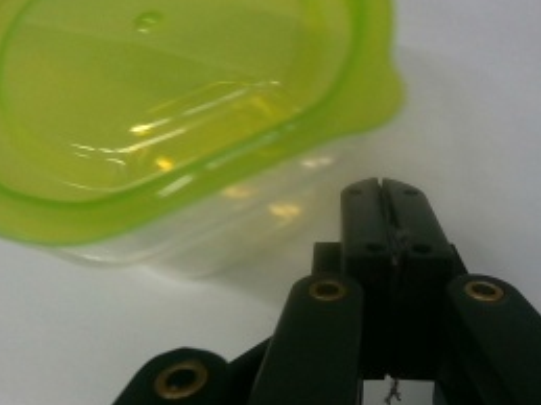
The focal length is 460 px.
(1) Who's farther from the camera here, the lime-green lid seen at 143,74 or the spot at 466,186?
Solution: lime-green lid seen at 143,74
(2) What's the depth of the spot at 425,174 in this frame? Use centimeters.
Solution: 14.0
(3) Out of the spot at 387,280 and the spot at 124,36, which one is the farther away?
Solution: spot at 124,36
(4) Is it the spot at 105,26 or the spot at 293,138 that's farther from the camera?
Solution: spot at 105,26
